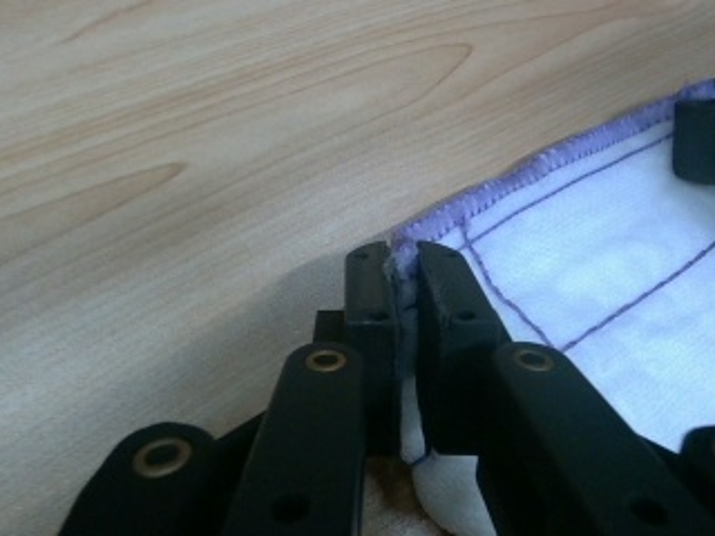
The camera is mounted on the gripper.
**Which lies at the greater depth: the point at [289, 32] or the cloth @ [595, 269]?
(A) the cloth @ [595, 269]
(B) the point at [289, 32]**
B

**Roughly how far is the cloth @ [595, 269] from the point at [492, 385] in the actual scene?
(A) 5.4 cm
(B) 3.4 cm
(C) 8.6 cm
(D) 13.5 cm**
A

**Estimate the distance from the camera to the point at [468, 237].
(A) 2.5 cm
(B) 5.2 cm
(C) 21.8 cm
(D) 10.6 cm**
D

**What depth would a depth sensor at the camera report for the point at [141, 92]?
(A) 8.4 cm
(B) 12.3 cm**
B

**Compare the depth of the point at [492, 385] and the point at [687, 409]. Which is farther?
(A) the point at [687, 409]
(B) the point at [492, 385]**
A

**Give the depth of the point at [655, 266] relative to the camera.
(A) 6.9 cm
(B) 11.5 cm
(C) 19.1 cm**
B

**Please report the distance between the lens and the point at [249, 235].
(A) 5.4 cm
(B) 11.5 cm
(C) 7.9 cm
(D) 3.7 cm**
B

